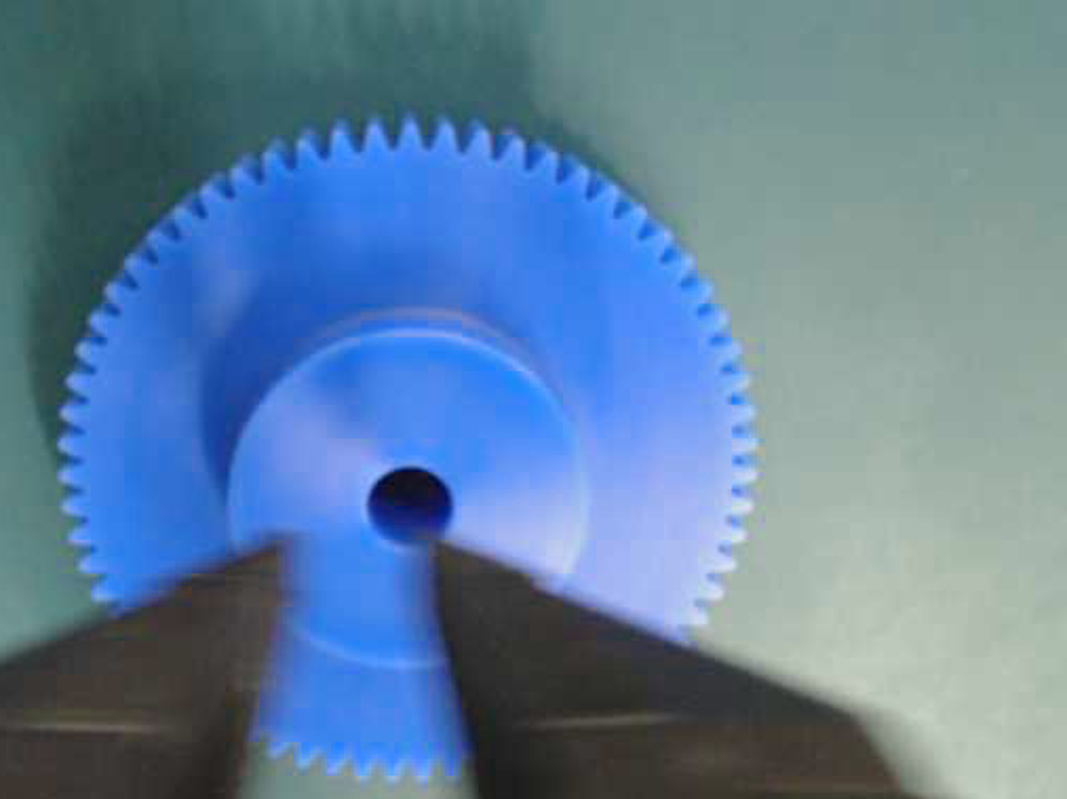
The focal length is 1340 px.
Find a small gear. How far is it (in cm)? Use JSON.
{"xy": [382, 342], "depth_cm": 18.5}
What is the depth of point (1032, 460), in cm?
21.7
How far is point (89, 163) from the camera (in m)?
0.199
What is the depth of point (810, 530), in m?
0.221
